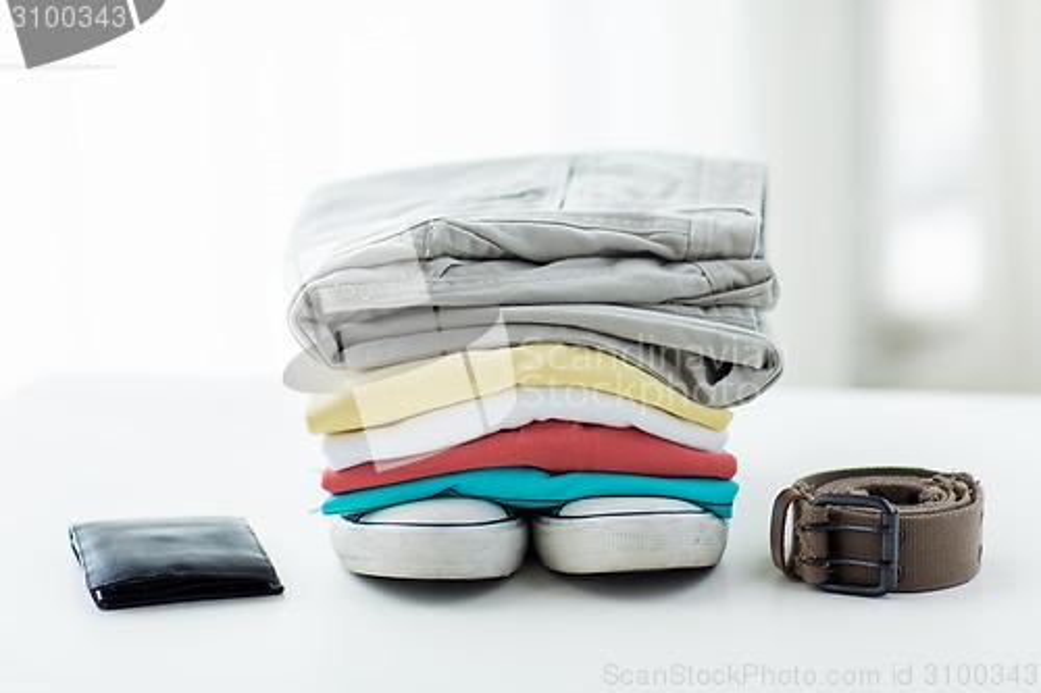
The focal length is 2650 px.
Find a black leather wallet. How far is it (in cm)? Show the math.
Position in the image: (171, 560)
Edges: (75, 556), (273, 567)
Size in pixels = √((273 - 75)² + (567 - 556)²) = 198 px
Physical size ≈ 10.3 cm
Distance from the camera = focal length · physical size / size in pixels = 2650 · 10.3 / 198 = 137.9 cm
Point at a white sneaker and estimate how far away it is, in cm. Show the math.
Position in the image: (434, 540)
Edges: (334, 542), (525, 540)
Size in pixels = √((525 - 334)² + (542 - 540)²) = 191 px
Physical size ≈ 10.0 cm
Distance from the camera = focal length · physical size / size in pixels = 2650 · 10.0 / 191 = 138.7 cm
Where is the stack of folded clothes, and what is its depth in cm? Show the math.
Position in the image: (534, 361)
Edges: (309, 423), (775, 294)
Size in pixels = √((775 - 309)² + (423 - 294)²) = 484 px
Physical size ≈ 25.3 cm
Distance from the camera = focal length · physical size / size in pixels = 2650 · 25.3 / 484 = 138.5 cm
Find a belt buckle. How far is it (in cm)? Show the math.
Position in the image: (883, 537)
Edges: (846, 494), (879, 596)
Size in pixels = √((879 - 846)² + (596 - 494)²) = 107 px
Physical size ≈ 5.5 cm
Distance from the camera = focal length · physical size / size in pixels = 2650 · 5.5 / 107 = 136.2 cm
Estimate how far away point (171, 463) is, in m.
1.598
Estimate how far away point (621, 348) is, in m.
1.383
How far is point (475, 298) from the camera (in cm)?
137.7
